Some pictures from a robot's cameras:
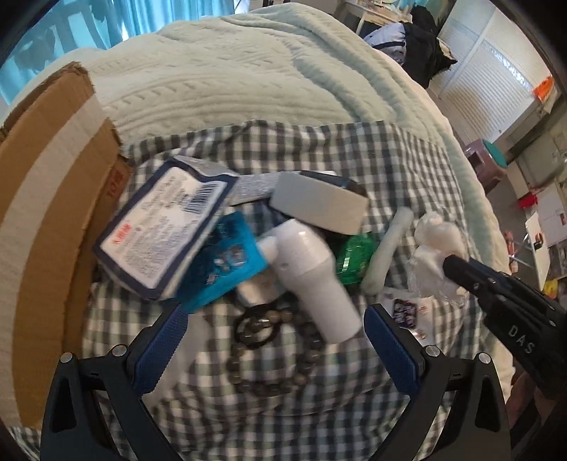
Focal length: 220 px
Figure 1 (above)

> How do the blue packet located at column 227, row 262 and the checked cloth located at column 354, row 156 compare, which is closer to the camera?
The blue packet
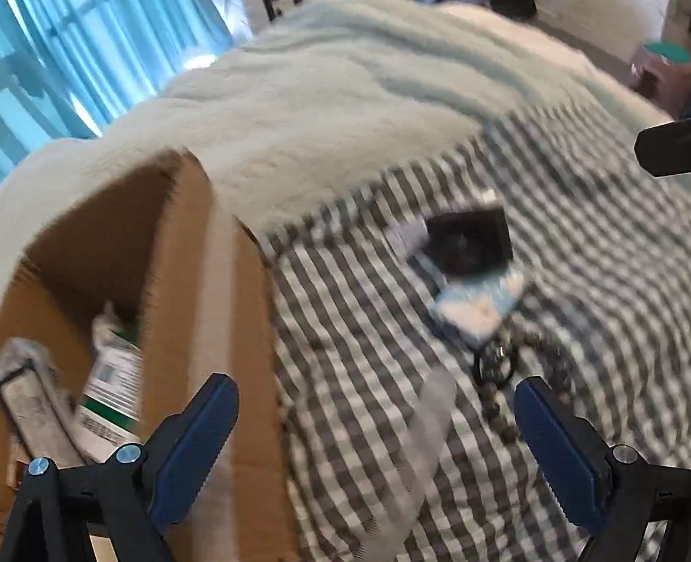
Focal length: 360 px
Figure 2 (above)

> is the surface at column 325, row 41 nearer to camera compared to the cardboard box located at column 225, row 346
No
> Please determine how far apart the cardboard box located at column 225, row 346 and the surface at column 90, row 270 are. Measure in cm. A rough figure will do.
~20cm
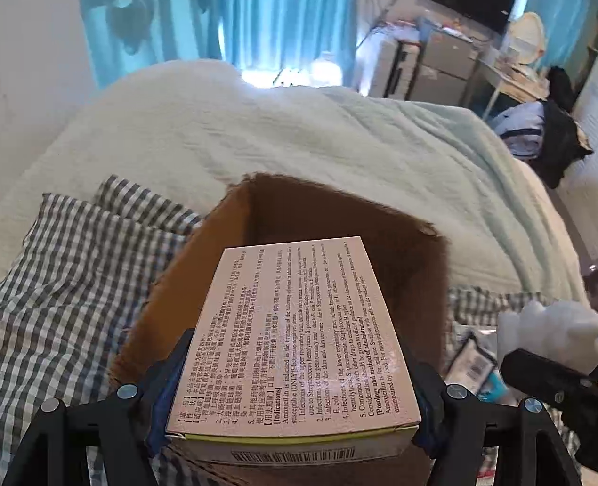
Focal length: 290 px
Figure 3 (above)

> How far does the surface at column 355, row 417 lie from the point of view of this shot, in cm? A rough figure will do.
~7cm
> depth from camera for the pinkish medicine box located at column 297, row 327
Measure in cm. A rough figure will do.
~10cm
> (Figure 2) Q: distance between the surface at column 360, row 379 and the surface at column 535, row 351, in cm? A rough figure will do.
~13cm
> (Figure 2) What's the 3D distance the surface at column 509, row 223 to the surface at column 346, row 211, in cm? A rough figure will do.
~15cm
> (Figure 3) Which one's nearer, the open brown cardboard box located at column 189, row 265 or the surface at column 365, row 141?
The open brown cardboard box located at column 189, row 265
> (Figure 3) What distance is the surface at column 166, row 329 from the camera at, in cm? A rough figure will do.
~21cm
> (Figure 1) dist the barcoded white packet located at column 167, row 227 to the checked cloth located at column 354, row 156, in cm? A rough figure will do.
~21cm
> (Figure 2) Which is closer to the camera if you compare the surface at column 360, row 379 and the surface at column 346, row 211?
The surface at column 360, row 379
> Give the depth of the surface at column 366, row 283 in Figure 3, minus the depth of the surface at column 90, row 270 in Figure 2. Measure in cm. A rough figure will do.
-16cm
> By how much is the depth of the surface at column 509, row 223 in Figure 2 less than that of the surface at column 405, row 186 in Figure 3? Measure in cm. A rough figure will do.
17cm
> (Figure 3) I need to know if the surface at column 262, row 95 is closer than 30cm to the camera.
No
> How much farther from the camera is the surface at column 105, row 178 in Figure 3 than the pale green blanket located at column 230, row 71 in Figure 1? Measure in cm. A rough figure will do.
14cm
